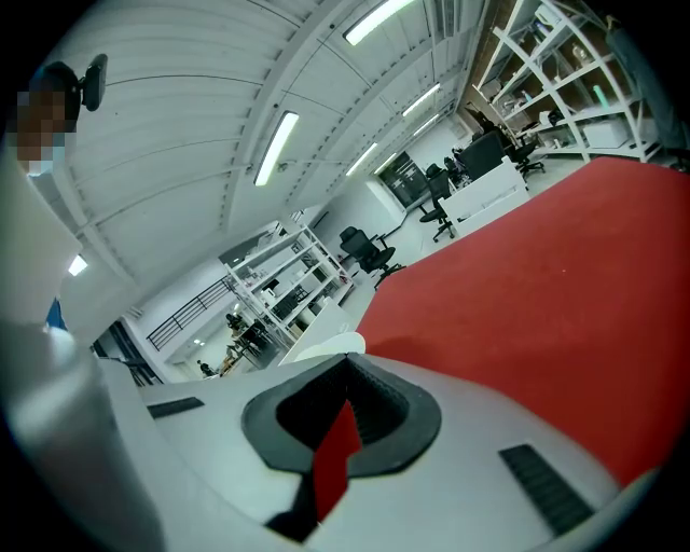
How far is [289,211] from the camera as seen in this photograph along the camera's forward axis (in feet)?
12.54

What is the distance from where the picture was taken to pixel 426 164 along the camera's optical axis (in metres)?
4.01

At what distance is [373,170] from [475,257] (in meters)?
5.24

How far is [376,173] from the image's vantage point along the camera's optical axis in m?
4.44

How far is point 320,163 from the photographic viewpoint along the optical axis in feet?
9.81

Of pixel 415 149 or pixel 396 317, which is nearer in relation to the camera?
pixel 396 317

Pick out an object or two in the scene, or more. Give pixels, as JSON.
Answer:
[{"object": "plate", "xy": [326, 346]}]

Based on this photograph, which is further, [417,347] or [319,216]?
[319,216]

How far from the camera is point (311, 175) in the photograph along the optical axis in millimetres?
3210

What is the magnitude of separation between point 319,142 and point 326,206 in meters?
2.34

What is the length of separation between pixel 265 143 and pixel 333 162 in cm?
218.0

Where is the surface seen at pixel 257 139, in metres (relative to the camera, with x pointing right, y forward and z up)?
(-1.159, 1.540, 1.733)

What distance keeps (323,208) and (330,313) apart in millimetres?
4966

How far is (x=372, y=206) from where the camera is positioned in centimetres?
447.8

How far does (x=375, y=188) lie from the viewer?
4.41m

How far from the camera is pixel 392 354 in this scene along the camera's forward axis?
0.24m

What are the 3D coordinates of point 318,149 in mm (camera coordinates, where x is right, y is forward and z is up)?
(-602, 2748, 2542)

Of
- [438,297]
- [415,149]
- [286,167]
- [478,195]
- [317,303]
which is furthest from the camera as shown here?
[415,149]
